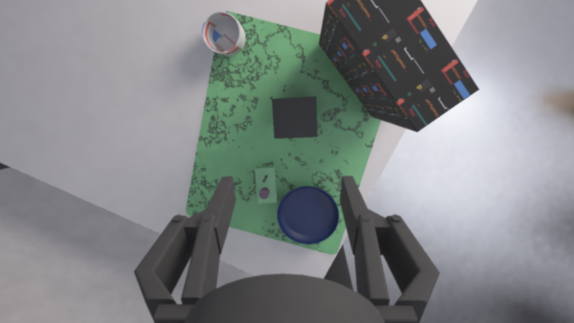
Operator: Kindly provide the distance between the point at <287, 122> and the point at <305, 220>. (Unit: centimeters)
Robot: 21.7 centimeters
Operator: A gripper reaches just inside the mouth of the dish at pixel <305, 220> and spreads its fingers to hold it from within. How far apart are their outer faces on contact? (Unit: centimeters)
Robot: 10.5 centimeters
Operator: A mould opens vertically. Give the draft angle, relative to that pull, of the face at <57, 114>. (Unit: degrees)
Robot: 90°
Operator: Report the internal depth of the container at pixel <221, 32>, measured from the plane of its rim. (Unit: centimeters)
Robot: 3.6 centimeters
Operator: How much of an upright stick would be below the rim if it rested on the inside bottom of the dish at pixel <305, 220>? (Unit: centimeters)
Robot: 1.6 centimeters
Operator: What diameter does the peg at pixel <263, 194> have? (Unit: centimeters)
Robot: 1.6 centimeters
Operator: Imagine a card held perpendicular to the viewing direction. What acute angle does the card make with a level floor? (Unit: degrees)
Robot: 14°
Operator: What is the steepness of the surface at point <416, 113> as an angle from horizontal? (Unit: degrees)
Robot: 0°
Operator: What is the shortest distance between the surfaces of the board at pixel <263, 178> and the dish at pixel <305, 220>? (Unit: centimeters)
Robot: 0.5 centimeters
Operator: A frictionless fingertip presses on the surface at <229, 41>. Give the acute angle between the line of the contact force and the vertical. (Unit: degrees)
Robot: 0°
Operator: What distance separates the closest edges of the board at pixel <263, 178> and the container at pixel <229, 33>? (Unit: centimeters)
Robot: 18.6 centimeters
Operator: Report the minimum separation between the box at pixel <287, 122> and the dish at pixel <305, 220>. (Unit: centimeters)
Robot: 9.7 centimeters
